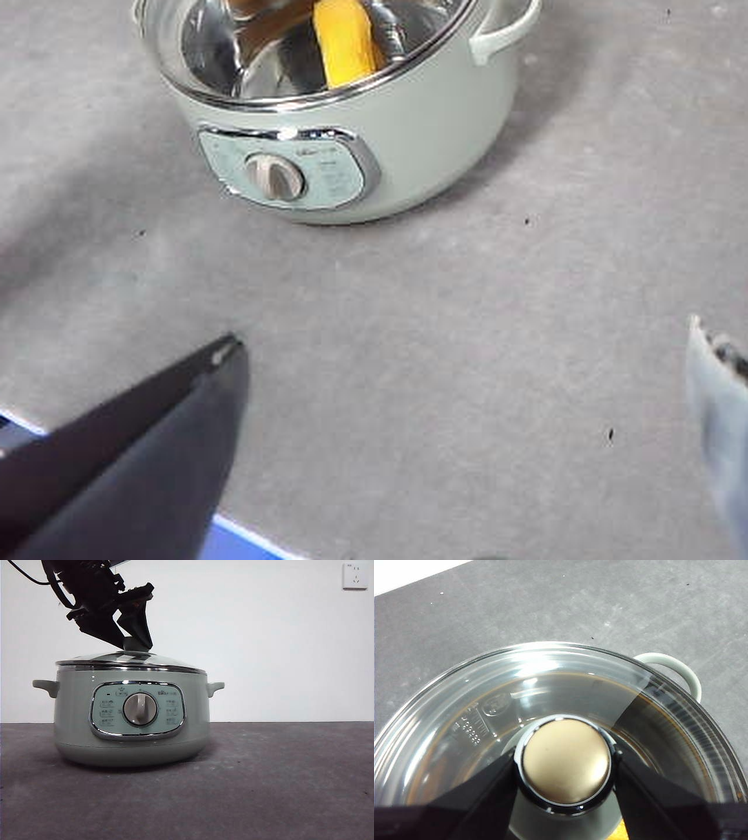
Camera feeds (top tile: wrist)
Prompt: left or right to line up w/ the pot at x=414, y=136?
Response: left

Prompt: Given the gripper's current pointing direction, how far ahead of the fingertips is the pot at x=414, y=136?
Response: 15.6 inches

